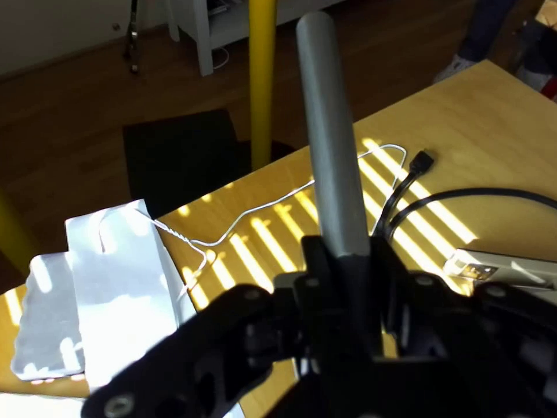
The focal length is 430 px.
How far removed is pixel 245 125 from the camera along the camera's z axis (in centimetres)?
161.9

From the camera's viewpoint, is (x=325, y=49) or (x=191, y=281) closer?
(x=325, y=49)

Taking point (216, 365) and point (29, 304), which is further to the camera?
point (29, 304)

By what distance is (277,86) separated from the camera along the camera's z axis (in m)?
1.751

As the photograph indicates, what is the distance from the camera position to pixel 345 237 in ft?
0.496

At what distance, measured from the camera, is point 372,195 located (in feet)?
1.493

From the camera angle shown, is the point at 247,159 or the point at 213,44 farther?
the point at 213,44

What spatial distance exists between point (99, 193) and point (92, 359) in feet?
3.940

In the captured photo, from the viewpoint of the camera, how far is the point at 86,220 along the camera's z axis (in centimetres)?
41.0

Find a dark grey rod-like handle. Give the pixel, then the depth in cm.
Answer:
(333, 133), 16.2 cm

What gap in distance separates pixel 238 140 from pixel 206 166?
6.52 inches

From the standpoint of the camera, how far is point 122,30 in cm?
188.8

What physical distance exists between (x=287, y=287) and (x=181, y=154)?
145.0 centimetres

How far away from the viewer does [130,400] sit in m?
0.082

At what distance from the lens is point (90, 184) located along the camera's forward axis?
1.449 metres

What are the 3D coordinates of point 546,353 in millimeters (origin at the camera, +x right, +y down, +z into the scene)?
(67, 36, 107)

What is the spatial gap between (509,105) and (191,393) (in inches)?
22.72

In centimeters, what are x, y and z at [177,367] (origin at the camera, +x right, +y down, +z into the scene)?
(-2.2, 3.4, 9.1)
